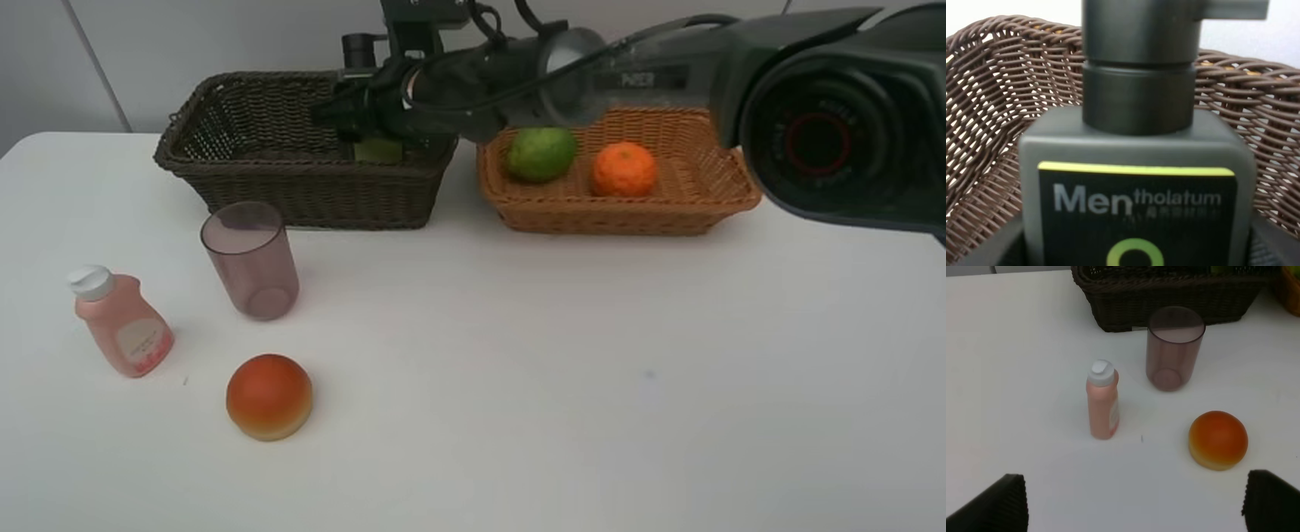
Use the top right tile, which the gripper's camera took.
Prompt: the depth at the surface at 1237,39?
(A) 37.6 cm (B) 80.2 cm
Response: A

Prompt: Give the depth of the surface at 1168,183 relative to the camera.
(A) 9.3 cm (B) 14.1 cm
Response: A

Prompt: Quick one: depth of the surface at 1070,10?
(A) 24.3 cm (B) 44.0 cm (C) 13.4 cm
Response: B

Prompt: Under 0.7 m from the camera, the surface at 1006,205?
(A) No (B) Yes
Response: B

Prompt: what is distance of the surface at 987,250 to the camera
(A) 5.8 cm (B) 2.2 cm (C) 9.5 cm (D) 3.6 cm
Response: C

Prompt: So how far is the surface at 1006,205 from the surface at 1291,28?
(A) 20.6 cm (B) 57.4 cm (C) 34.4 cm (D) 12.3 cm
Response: C

